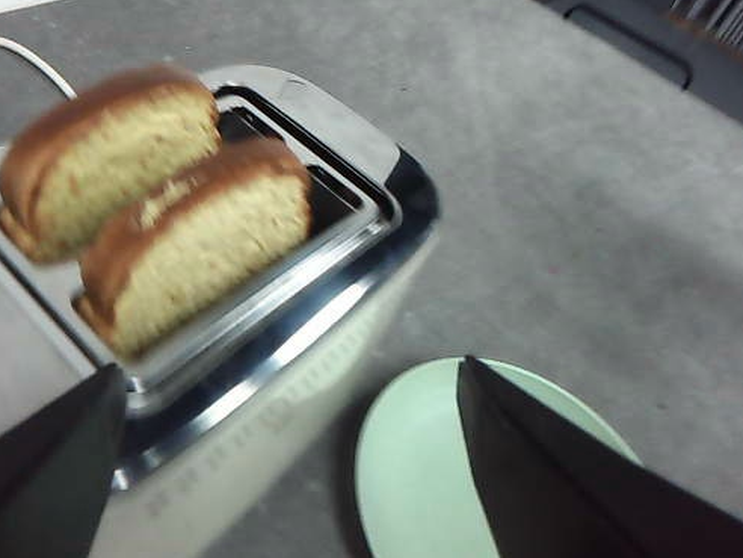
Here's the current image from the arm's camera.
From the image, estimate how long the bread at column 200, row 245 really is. Roughly 102 millimetres
